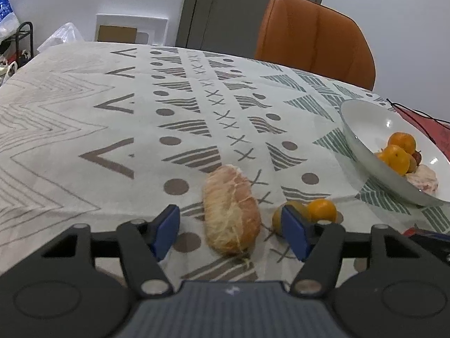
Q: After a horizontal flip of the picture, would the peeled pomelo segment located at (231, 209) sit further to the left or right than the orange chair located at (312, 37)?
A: right
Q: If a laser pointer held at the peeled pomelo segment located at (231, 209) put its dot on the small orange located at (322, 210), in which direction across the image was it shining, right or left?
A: right
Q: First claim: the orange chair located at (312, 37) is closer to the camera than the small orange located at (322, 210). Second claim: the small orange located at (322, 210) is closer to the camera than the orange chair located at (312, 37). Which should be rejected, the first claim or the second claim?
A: the first claim
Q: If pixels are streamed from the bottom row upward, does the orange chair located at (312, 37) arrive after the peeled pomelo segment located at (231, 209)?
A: yes
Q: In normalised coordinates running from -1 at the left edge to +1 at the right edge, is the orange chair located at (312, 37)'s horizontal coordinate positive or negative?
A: positive
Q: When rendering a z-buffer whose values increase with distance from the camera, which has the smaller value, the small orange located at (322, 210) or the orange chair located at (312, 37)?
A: the small orange
